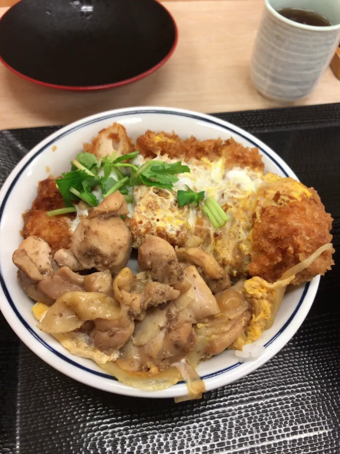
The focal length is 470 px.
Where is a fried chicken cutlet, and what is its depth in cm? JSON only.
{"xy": [44, 221], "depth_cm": 27.1}
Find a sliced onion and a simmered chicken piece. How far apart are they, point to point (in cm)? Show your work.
Sliced onion: pixel (290, 278), depth ≈ 24.3 cm
Simmered chicken piece: pixel (100, 238), depth ≈ 23.9 cm
Difference in the image plane ≈ 9.9 cm
Depth difference = 24.3 - 23.9 = 0.4 cm
Distance = √(difference in the image plane² + depth difference²) = √(9.9² + 0.4²) = 9.9 cm
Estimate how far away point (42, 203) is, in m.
0.278
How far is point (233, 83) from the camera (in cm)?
37.1
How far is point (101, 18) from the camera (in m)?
0.362
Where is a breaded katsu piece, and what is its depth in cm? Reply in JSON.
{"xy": [198, 150], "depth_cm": 29.2}
